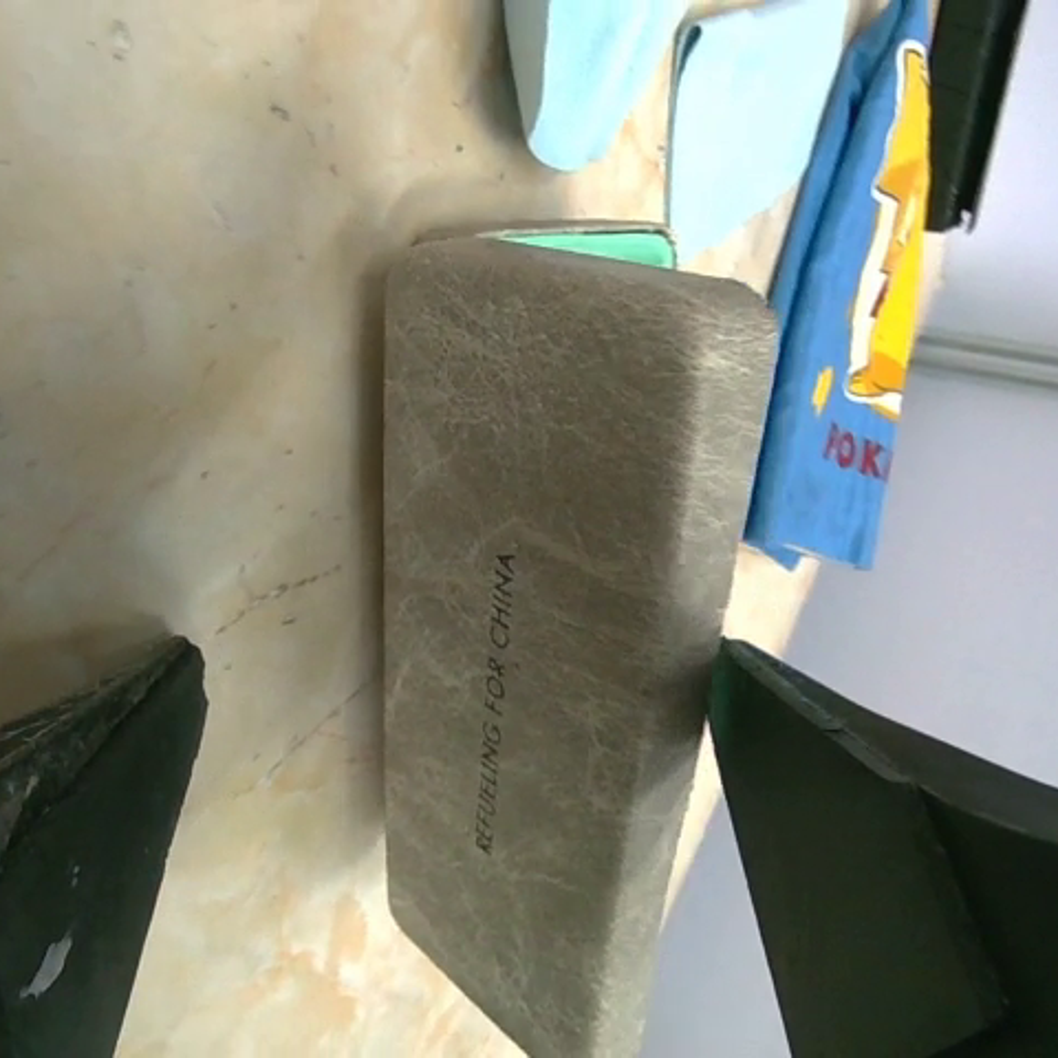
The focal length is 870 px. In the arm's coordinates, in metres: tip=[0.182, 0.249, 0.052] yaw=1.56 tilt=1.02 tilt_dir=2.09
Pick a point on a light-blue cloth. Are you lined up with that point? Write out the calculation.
Light-blue cloth: at (587, 56)
Where the gripper would land if it went straight down: (461, 653)
Offset right in the image: about 0.075 m
Offset up in the image: about 0.098 m
Image right, in the arm's axes = (cos(yaw), sin(yaw)) = (cos(1.56), sin(1.56)) = (0.011, 1.000)
Image up, in the arm's axes = (-sin(yaw), cos(yaw)) = (-1.000, 0.011)
Move = offset right * image right + offset up * image up = 0.075 * (0.011, 1.000) + 0.098 * (-1.000, 0.011) = (-0.097, 0.076) m
Target = tip + move = (0.182, 0.249) + (-0.097, 0.076) = (0.085, 0.325) m
Distance to move = sqrt((-0.097)^2 + 0.076^2) = 0.123 m
Lined up (within 0.02 m)? 0.123 >= 0.02, so no
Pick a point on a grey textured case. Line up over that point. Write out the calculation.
Grey textured case: at (578, 397)
Where the gripper would land if it went straight down: (461, 653)
Offset right in the image: about 0.008 m
Offset up in the image: about 0.046 m
Image right, in the arm's axes = (cos(yaw), sin(yaw)) = (cos(1.56), sin(1.56)) = (0.011, 1.000)
Image up, in the arm's axes = (-sin(yaw), cos(yaw)) = (-1.000, 0.011)
Move = offset right * image right + offset up * image up = 0.008 * (0.011, 1.000) + 0.046 * (-1.000, 0.011) = (-0.046, 0.009) m
Target = tip + move = (0.182, 0.249) + (-0.046, 0.009) = (0.136, 0.258) m
Distance to move = sqrt((-0.046)^2 + 0.009^2) = 0.047 m
Already lined up (within 0.02 m)? 0.047 >= 0.02, so no
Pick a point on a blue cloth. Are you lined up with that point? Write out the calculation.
Blue cloth: at (827, 446)
Where the gripper would land if it went straight down: (461, 653)
Offset right in the image: about 0.356 m
Offset up in the image: about -0.061 m (measured in the arm's xy plane; from this camera angle, the point appears above the landing spot)
Image right, in the arm's axes = (cos(yaw), sin(yaw)) = (cos(1.56), sin(1.56)) = (0.011, 1.000)
Image up, in the arm's axes = (-sin(yaw), cos(yaw)) = (-1.000, 0.011)
Move = offset right * image right + offset up * image up = 0.356 * (0.011, 1.000) + (-0.061) * (-1.000, 0.011) = (0.065, 0.355) m
Target = tip + move = (0.182, 0.249) + (0.065, 0.355) = (0.247, 0.604) m
Distance to move = sqrt(0.065^2 + 0.355^2) = 0.361 m
Lined up (within 0.02 m)? 0.361 >= 0.02, so no
